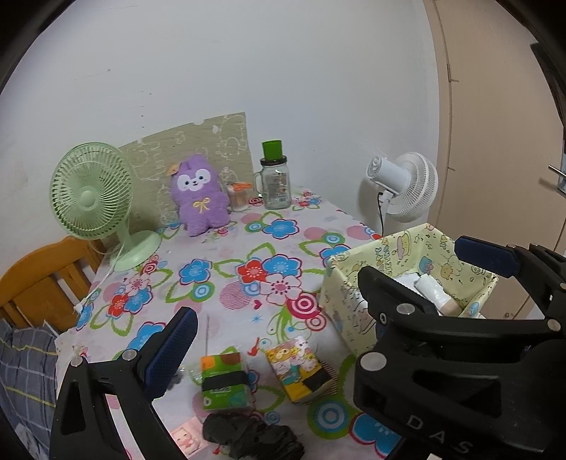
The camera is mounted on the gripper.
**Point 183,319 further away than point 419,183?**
No.

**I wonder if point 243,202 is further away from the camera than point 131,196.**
Yes.

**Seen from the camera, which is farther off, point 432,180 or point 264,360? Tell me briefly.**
Point 432,180 sits farther back.

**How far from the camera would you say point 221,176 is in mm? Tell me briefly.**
That's 624 mm.

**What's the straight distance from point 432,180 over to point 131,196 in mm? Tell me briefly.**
roughly 886 mm

